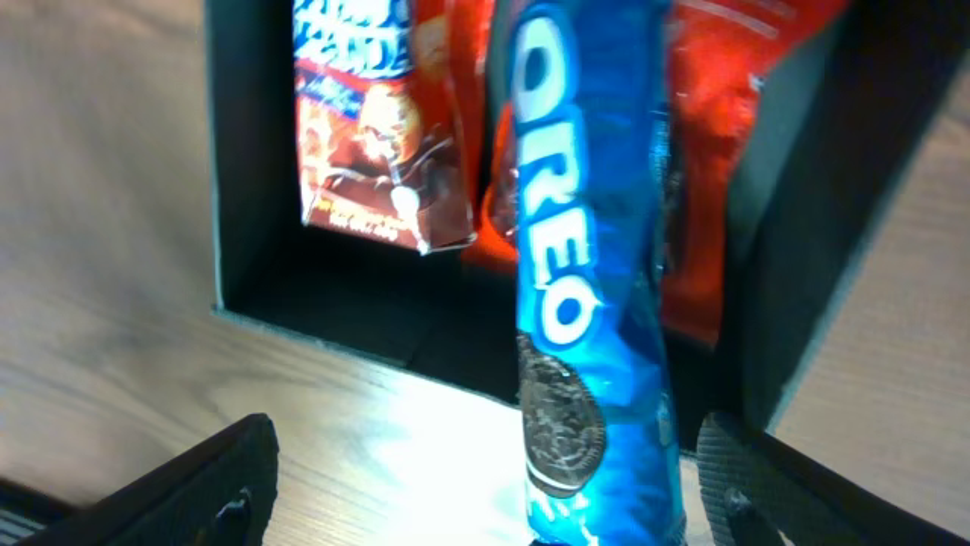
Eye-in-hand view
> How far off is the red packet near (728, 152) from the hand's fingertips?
5.2 inches
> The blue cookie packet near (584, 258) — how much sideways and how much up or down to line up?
Right by 1.0 inches / up by 1.0 inches
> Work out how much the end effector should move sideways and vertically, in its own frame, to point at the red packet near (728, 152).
Right by 3.3 inches / up by 1.5 inches
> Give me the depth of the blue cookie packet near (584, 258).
4.5 inches
